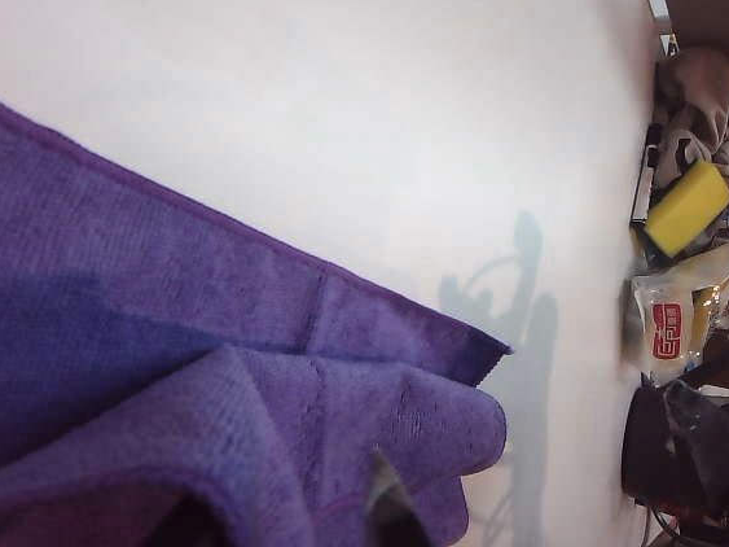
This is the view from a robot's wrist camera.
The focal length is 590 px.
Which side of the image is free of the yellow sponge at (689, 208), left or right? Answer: left
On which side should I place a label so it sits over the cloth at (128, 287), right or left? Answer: left
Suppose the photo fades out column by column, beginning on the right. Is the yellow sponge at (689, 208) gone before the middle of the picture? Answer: yes
